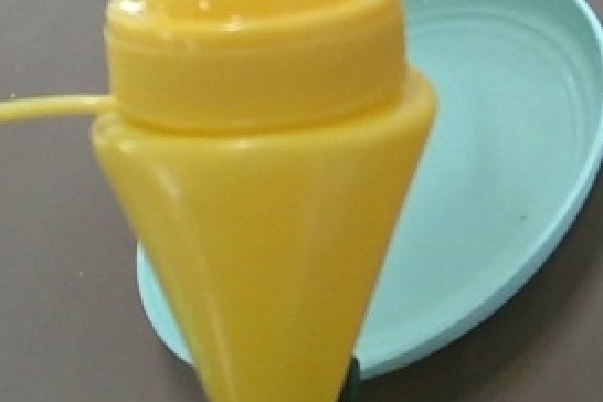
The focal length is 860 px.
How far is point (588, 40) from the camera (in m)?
0.301
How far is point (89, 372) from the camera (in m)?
0.347
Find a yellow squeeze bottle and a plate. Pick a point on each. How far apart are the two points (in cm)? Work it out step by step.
Yellow squeeze bottle: at (259, 146), depth ≈ 9.9 cm
Plate: at (509, 47), depth ≈ 34.2 cm
Offset across the image ≈ 7.3 cm
Depth offset = 34.2 - 9.9 = 24.3 cm
Distance = sqrt(offset across the image^2 + depth offset^2) = sqrt(7.3^2 + 24.3^2) = 25.4 cm
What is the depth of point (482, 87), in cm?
33.8
